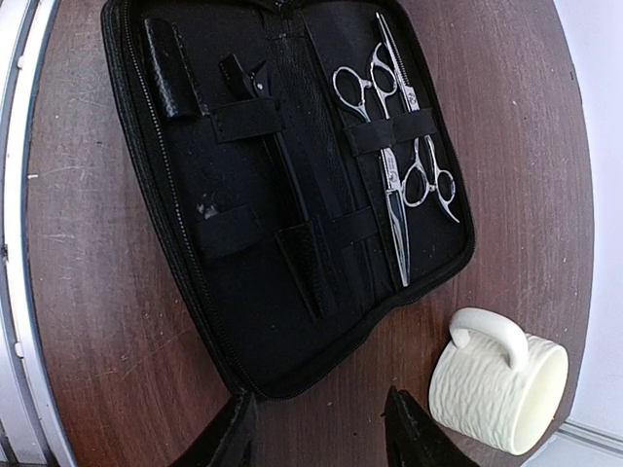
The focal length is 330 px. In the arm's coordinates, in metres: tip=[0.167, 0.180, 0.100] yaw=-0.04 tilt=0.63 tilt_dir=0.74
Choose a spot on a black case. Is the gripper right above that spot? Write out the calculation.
Black case: at (286, 289)
Going straight down, the gripper lands at: (255, 345)
Gap right in the picture: about 0.020 m
Gap up in the picture: about 0.026 m
Picture right, in the arm's axes = (cos(yaw), sin(yaw)) = (cos(-0.04), sin(-0.04)) = (0.999, -0.040)
Picture up, in the arm's axes = (-sin(yaw), cos(yaw)) = (0.040, 0.999)
Move = gap right * picture right + gap up * picture up = 0.020 * (0.999, -0.040) + 0.026 * (0.040, 0.999) = (0.021, 0.025) m
New position = tip + move = (0.167, 0.180) + (0.021, 0.025) = (0.188, 0.205) m
Distance to move = sqrt(0.021^2 + 0.025^2) = 0.033 m
Lined up (within 0.02 m)? 0.033 >= 0.02, so no
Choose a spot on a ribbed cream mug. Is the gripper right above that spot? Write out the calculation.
Ribbed cream mug: at (498, 381)
Going straight down, the gripper lands at: (255, 345)
Gap right in the picture: about 0.154 m
Gap up in the picture: about -0.050 m
Picture right, in the arm's axes = (cos(yaw), sin(yaw)) = (cos(-0.04), sin(-0.04)) = (0.999, -0.040)
Picture up, in the arm's axes = (-sin(yaw), cos(yaw)) = (0.040, 0.999)
Move = gap right * picture right + gap up * picture up = 0.154 * (0.999, -0.040) + (-0.050) * (0.040, 0.999) = (0.152, -0.056) m
New position = tip + move = (0.167, 0.180) + (0.152, -0.056) = (0.319, 0.124) m
Distance to move = sqrt(0.152^2 + (-0.056)^2) = 0.162 m
Lined up (within 0.02 m)? 0.162 >= 0.02, so no
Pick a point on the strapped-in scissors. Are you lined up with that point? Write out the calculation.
Strapped-in scissors: at (396, 213)
Going straight down, the gripper lands at: (255, 345)
Gap right in the picture: about 0.094 m
Gap up in the picture: about 0.067 m
Picture right, in the arm's axes = (cos(yaw), sin(yaw)) = (cos(-0.04), sin(-0.04)) = (0.999, -0.040)
Picture up, in the arm's axes = (-sin(yaw), cos(yaw)) = (0.040, 0.999)
Move = gap right * picture right + gap up * picture up = 0.094 * (0.999, -0.040) + 0.067 * (0.040, 0.999) = (0.097, 0.063) m
New position = tip + move = (0.167, 0.180) + (0.097, 0.063) = (0.264, 0.243) m
Distance to move = sqrt(0.097^2 + 0.063^2) = 0.116 m
Lined up (within 0.02 m)? 0.116 >= 0.02, so no
